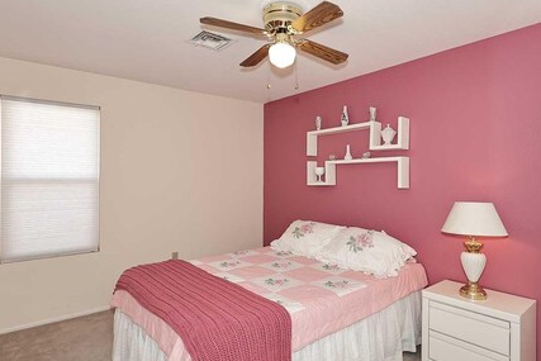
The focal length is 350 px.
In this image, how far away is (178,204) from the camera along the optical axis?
4382 millimetres

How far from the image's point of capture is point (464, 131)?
281cm

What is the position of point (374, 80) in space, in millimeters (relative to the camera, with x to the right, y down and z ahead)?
(1087, -1039, 3520)

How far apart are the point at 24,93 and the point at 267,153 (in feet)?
9.28

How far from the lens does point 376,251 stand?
2954 millimetres

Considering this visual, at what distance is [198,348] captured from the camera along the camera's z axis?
1.73 meters

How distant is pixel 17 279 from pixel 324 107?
3625 mm

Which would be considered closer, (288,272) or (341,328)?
(341,328)

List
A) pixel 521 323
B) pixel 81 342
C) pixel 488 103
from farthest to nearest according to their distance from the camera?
pixel 81 342 → pixel 488 103 → pixel 521 323

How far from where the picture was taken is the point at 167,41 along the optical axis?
2866 mm

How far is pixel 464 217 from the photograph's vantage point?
2.44 metres

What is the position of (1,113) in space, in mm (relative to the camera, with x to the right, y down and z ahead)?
(-2486, -629, 3393)

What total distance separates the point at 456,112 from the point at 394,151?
0.68 meters

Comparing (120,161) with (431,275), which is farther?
(120,161)

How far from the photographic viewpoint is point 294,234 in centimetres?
372

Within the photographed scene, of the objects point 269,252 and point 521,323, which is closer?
point 521,323

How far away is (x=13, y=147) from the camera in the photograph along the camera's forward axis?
346 centimetres

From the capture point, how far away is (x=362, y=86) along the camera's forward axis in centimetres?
364

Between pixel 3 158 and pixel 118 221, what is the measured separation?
1.19 m

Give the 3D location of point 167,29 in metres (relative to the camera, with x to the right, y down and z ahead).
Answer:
(-0.76, -1.14, 2.65)

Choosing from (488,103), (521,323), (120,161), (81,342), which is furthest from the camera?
(120,161)

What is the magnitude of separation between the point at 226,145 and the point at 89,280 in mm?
2235

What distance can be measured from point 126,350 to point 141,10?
2.40 m
